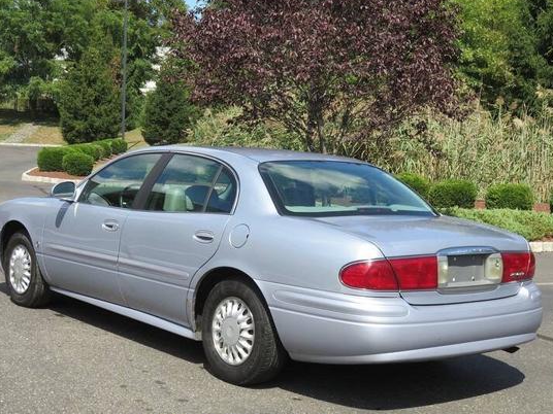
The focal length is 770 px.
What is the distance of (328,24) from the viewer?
11.7m

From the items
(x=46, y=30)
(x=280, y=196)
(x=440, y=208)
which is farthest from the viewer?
(x=46, y=30)

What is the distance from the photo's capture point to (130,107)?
56.4 metres

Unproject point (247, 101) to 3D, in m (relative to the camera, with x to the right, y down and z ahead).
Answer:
(-0.52, -1.85, 13.52)

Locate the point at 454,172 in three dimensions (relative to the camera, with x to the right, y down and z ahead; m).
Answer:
(4.14, -0.81, 18.08)

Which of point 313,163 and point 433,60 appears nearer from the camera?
point 313,163

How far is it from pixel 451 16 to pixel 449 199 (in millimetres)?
3795

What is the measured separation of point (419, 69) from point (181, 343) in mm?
7621

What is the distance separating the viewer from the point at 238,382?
4828mm

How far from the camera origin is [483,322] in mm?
4611

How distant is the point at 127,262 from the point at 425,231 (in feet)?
7.25

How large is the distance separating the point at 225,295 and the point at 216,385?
1.87ft

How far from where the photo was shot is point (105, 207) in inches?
239

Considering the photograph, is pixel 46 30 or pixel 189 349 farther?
pixel 46 30

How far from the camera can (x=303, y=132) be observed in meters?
15.5

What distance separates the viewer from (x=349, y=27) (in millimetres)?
11974

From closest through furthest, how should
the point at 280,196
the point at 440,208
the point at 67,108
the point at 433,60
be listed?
1. the point at 280,196
2. the point at 433,60
3. the point at 440,208
4. the point at 67,108

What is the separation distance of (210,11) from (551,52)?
876 inches

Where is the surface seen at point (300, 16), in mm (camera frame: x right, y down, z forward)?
(371, -2914, 11817)

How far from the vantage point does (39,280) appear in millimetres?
6658

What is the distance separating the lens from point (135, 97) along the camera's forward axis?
60.9 metres

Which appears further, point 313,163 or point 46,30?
point 46,30

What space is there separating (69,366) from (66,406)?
2.65 feet
